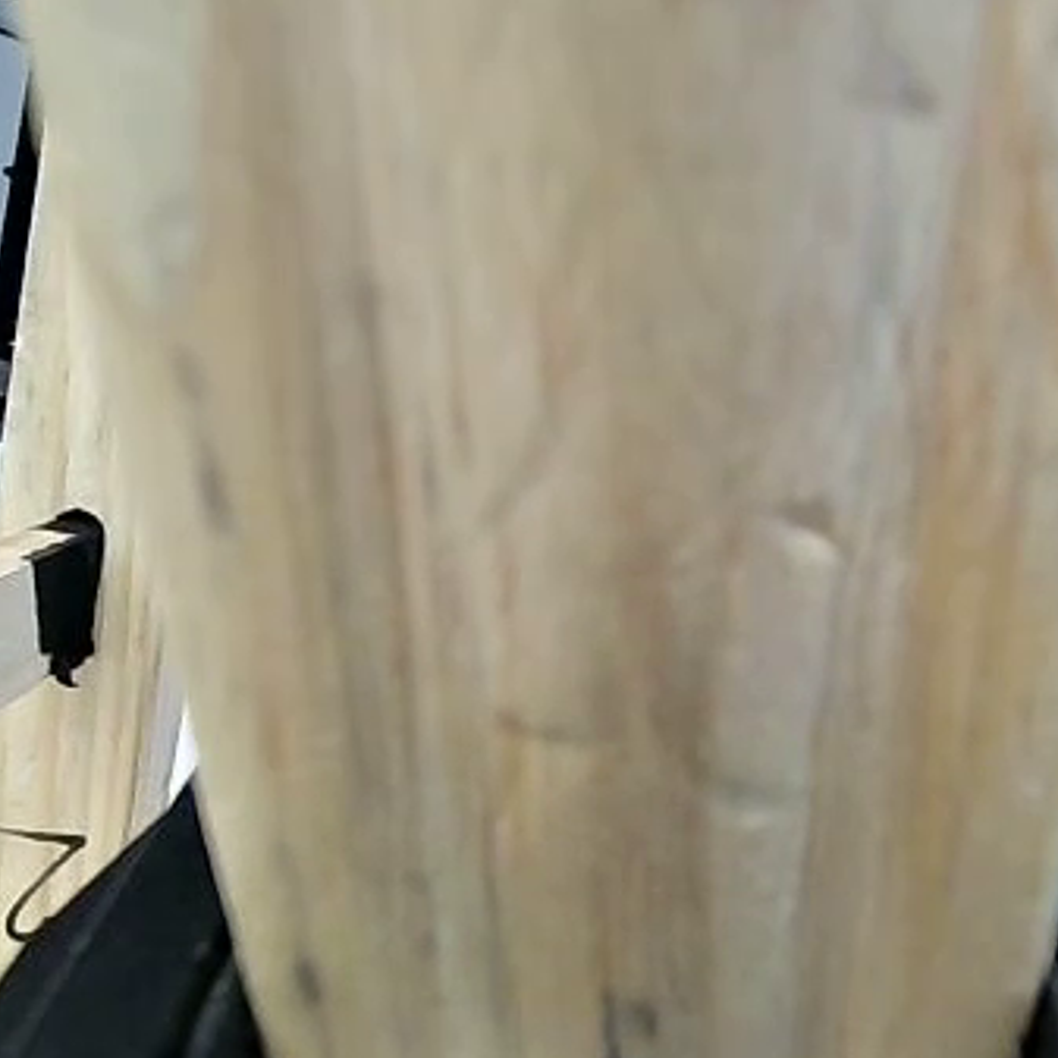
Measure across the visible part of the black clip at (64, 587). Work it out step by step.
Real span ≈ 3.4 cm
Opposite edges: (64, 513), (64, 685)
Apparent span = 685 - 513 = 172 px
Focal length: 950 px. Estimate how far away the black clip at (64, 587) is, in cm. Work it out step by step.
Depth = focal length × real span / apparent span = 950 × 3.4 / 172 = 18.8 cm
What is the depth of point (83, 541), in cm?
18.5
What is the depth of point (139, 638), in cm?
19.3
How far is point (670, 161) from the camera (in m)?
0.040
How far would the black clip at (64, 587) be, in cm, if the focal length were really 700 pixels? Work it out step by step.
Depth = focal length × real span / apparent span = 700 × 3.4 / 172 = 13.8 cm
